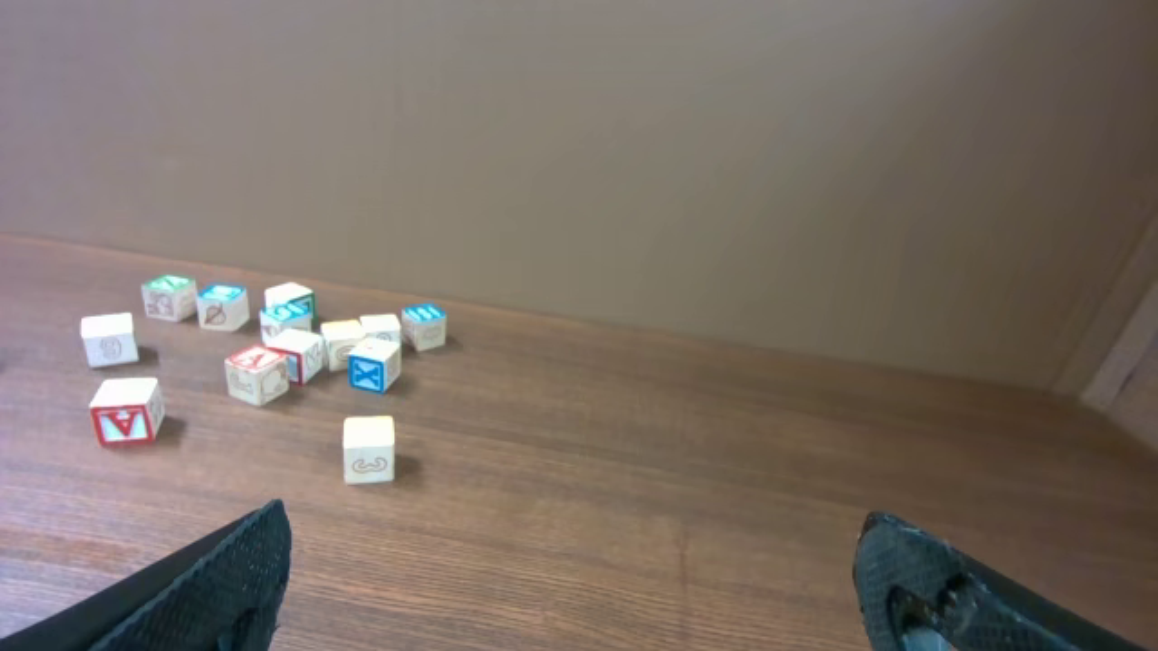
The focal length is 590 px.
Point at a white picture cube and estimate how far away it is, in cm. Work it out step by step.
Pixel: (368, 431)
Opposite edges: (368, 418), (368, 481)
Apparent size = 481 - 418 = 63 px
Real size ≈ 3.9 cm
Depth = focal length × real size / apparent size = 590 × 3.9 / 63 = 36.5 cm
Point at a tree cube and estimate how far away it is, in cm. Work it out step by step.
Pixel: (105, 331)
Opposite edges: (105, 314), (112, 364)
Apparent size = √((112 - 105)² + (364 - 314)²) = 50 px
Real size ≈ 3.9 cm
Depth = focal length × real size / apparent size = 590 × 3.9 / 50 = 46.0 cm
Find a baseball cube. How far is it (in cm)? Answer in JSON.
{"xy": [170, 290], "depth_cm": 50.9}
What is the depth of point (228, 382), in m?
0.43
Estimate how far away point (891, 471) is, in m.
0.46
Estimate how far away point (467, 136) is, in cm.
57.4
